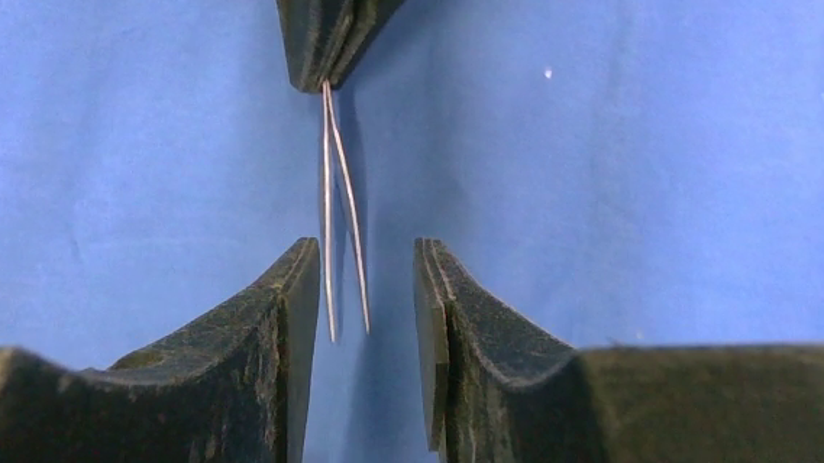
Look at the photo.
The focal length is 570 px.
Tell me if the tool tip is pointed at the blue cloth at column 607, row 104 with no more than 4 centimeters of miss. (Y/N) N
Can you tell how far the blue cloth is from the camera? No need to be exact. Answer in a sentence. The camera is separated from the blue cloth by 21 centimeters.
